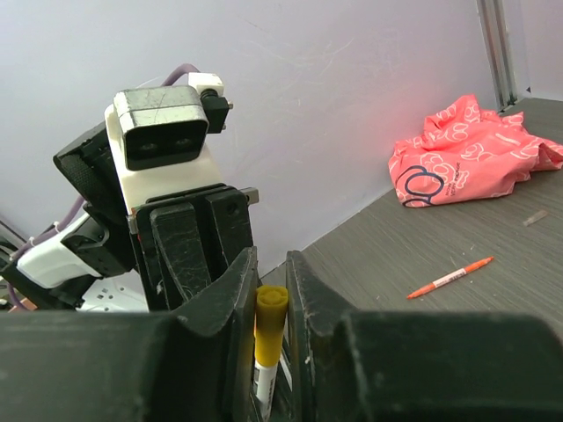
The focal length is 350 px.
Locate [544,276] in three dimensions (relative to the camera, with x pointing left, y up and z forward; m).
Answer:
(-0.351, -0.080, 0.447)

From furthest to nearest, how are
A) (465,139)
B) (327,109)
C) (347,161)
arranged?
(347,161), (327,109), (465,139)

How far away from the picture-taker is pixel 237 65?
614 mm

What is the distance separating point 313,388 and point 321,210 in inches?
29.24

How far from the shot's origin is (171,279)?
19.2 cm

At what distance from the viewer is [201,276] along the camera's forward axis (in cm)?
18.3

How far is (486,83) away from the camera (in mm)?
775

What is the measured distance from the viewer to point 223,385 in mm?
61

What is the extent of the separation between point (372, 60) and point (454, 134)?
0.707 feet

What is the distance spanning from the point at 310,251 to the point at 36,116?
548 mm

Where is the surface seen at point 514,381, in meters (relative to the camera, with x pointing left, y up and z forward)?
(-0.021, -0.015, 0.030)

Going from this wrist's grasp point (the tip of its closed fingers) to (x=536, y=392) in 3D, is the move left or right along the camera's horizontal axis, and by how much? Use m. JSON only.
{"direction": "right", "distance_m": 0.025}

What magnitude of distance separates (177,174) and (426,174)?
21.40 inches

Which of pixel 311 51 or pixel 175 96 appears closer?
pixel 175 96

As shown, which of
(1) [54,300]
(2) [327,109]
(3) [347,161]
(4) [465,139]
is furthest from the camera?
(3) [347,161]

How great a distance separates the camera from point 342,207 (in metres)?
0.809

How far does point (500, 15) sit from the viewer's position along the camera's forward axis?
2.266 ft

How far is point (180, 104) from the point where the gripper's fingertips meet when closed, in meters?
0.088

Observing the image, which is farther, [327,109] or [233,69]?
[327,109]

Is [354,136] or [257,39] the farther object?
[354,136]

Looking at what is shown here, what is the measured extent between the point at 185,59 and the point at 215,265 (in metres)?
0.503

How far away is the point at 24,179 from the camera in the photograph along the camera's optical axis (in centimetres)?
59.0

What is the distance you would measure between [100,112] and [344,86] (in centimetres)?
45.3

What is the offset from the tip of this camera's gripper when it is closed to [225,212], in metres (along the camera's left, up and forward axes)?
(0.026, 0.019, 0.044)

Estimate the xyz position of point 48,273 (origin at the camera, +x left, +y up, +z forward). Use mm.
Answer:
(284, -73, 426)

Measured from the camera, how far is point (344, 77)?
679 mm

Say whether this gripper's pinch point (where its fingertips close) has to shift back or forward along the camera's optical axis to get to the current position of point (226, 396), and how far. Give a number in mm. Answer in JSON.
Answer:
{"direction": "back", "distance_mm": 83}
